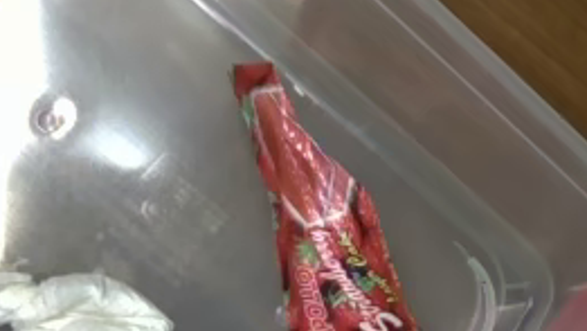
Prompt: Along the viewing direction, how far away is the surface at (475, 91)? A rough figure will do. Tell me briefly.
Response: The surface at (475, 91) sits 25 cm from the camera.

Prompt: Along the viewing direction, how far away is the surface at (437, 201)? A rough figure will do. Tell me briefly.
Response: The surface at (437, 201) sits 32 cm from the camera.

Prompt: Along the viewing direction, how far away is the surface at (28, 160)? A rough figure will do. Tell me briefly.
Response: The surface at (28, 160) sits 30 cm from the camera.

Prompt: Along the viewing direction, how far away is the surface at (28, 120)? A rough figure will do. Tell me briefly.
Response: The surface at (28, 120) sits 31 cm from the camera.

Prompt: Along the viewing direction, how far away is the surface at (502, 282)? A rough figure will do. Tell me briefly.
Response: The surface at (502, 282) sits 32 cm from the camera.

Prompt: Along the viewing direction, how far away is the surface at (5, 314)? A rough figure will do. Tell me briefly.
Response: The surface at (5, 314) sits 26 cm from the camera.

